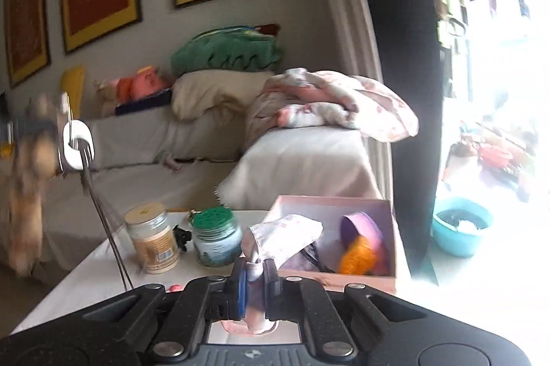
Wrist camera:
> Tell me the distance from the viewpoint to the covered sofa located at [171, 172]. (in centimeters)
113.5 cm
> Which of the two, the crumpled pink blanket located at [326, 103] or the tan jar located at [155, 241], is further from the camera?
The crumpled pink blanket
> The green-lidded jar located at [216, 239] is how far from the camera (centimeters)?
41.2 cm
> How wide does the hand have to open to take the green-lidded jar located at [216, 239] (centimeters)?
7.5 cm
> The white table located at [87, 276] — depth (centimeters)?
45.9 cm
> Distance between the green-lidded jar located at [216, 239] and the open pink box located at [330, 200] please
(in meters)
0.199 m
